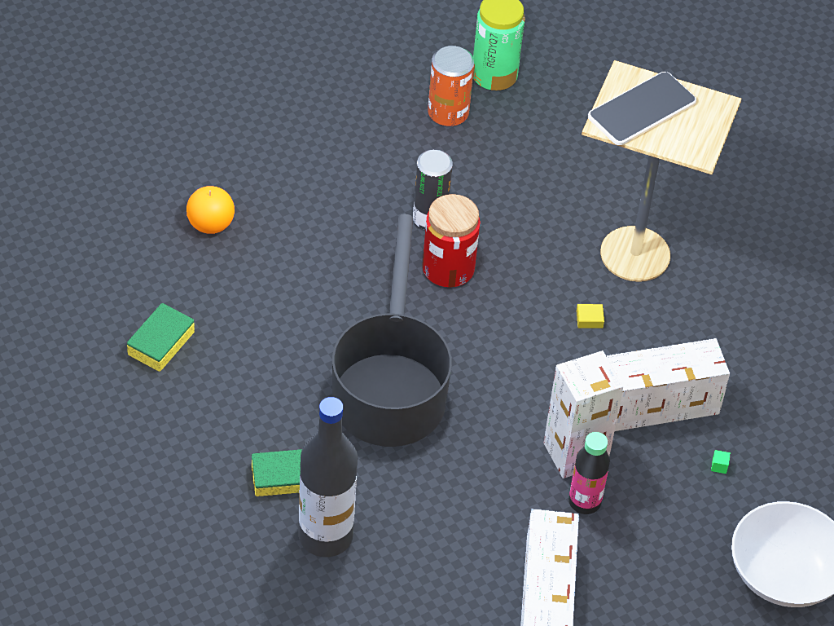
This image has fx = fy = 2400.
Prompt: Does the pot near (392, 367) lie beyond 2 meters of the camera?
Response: Yes.

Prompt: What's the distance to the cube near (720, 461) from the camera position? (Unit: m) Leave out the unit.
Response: 3.42

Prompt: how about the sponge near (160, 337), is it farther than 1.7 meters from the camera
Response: Yes.

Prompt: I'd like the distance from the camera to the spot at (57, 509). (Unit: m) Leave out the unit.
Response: 3.33

